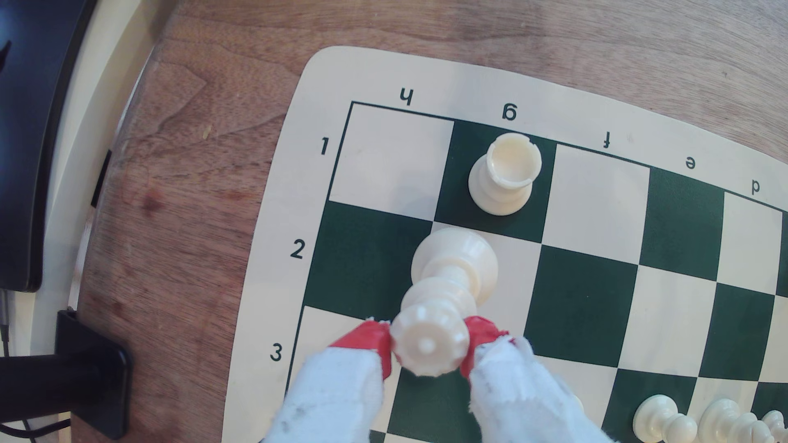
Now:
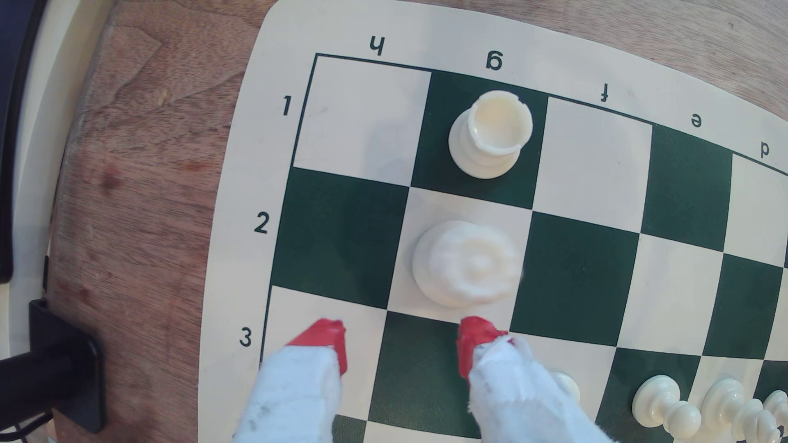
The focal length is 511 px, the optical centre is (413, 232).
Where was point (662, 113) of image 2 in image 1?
[658, 157]
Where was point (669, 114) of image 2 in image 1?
[665, 157]
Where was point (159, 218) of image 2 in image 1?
[199, 241]
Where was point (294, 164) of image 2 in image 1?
[330, 198]
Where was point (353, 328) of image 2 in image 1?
hidden
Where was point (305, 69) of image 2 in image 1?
[342, 114]
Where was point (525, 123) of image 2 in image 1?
[536, 161]
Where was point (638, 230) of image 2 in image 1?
[636, 262]
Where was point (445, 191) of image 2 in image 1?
[465, 226]
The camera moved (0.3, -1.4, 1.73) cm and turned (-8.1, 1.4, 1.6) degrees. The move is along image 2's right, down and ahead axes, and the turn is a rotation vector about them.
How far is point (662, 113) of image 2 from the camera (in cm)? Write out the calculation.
In image 1: (658, 157)
Lens distortion: too large to triangulate
Estimated depth ≈ 14.7 cm
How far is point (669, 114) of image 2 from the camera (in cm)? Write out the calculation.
In image 1: (665, 157)
Lens distortion: too large to triangulate
Estimated depth ≈ 14.7 cm
